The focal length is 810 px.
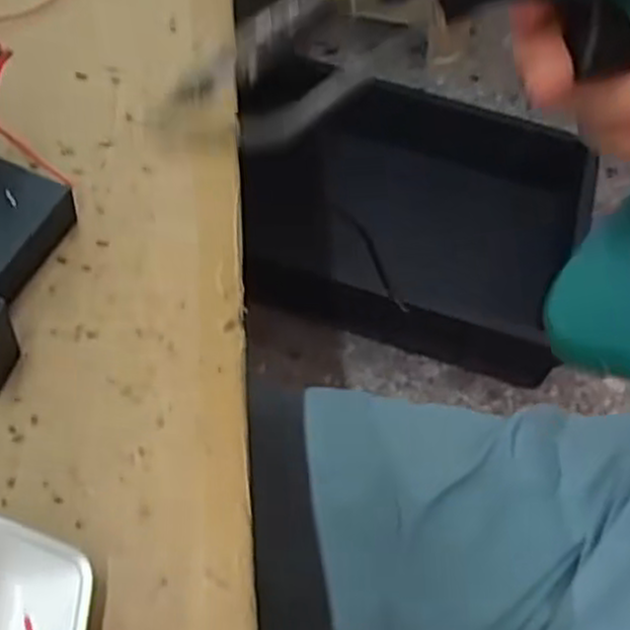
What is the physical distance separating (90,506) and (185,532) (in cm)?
2.7

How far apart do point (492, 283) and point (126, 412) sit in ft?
2.88

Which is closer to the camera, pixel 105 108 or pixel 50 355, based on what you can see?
pixel 50 355

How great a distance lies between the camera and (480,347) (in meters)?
1.12

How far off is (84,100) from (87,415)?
0.14 metres

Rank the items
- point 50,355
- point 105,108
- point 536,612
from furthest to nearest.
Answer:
point 536,612 → point 105,108 → point 50,355

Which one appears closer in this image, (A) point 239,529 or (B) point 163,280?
(A) point 239,529

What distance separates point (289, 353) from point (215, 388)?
2.992ft

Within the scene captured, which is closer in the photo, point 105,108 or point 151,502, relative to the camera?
point 151,502

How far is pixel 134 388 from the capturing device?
240 millimetres

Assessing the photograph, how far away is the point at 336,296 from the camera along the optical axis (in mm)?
1089

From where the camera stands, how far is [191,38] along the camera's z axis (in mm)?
332

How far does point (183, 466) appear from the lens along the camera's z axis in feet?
0.75

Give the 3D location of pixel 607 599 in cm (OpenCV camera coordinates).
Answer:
(12.4, 12.0, 34.6)

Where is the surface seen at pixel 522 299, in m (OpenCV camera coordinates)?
(0.270, -0.020, 1.063)

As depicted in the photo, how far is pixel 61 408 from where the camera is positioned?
235 mm

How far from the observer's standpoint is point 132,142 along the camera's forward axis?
29.6 cm

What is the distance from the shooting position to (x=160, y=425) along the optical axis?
0.770 feet

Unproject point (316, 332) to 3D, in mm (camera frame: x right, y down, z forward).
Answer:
(2, 26, 1171)

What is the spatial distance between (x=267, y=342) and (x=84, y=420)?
0.91m

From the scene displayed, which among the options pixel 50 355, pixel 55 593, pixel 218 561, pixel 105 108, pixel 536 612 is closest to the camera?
pixel 55 593

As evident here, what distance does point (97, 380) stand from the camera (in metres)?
0.24

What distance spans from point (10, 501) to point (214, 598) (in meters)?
0.06
